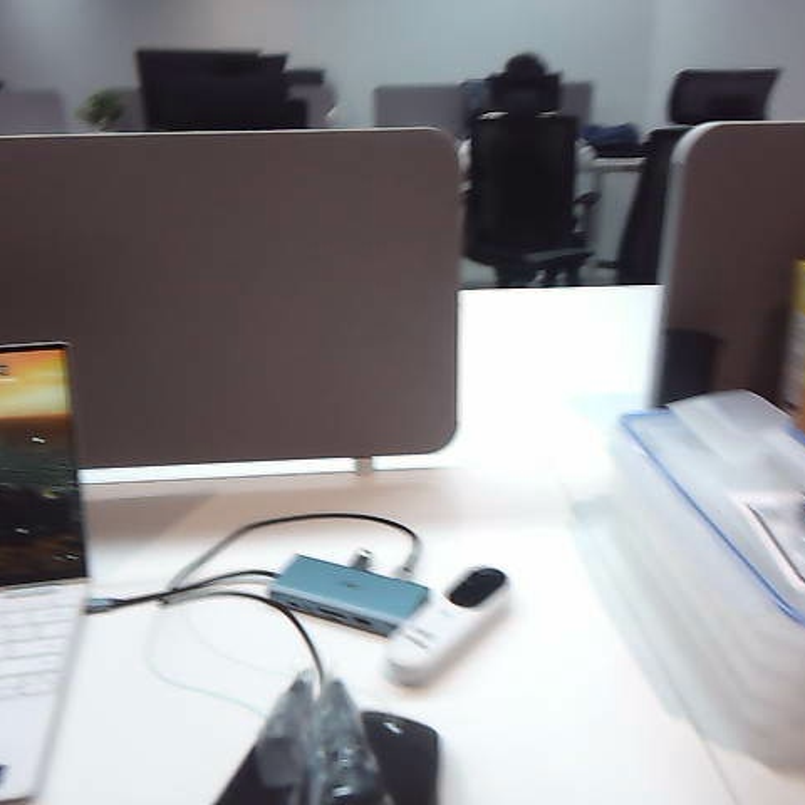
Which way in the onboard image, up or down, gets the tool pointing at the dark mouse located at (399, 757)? That's a move down.
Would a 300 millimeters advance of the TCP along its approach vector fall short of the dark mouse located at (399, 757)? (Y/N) N
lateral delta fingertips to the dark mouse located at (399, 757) Probably 14 millimeters to the right.
